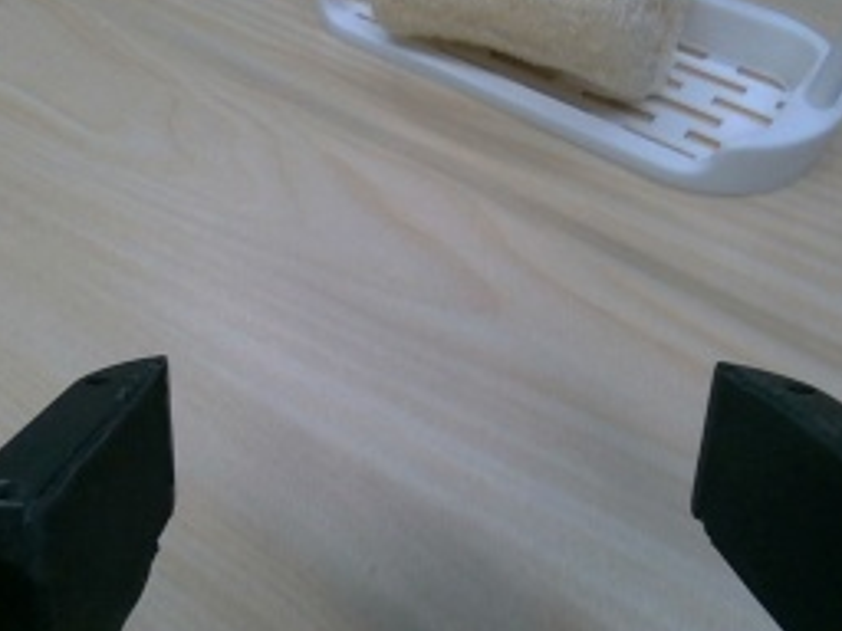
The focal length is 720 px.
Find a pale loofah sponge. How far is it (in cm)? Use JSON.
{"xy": [577, 8], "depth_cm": 16.9}
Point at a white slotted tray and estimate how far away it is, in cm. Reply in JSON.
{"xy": [735, 83], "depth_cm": 20.7}
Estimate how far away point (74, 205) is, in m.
0.194
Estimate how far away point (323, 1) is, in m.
0.228
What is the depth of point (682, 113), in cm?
20.1
